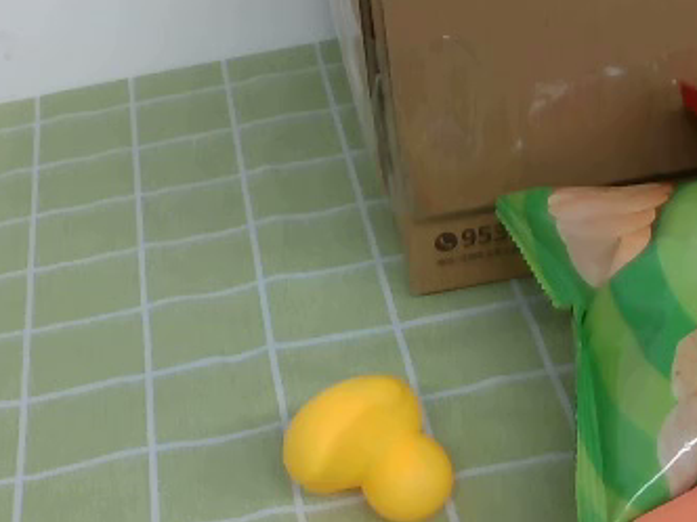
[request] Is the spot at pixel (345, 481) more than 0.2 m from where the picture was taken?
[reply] Yes.
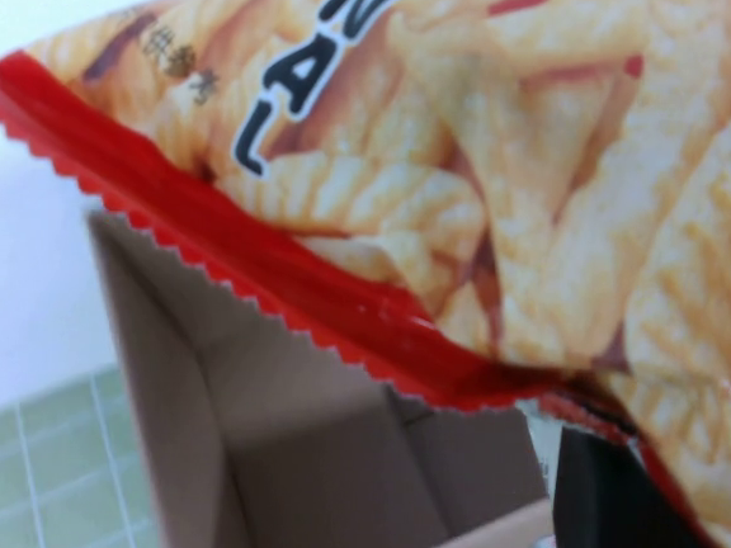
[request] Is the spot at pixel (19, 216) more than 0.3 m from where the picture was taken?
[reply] Yes.
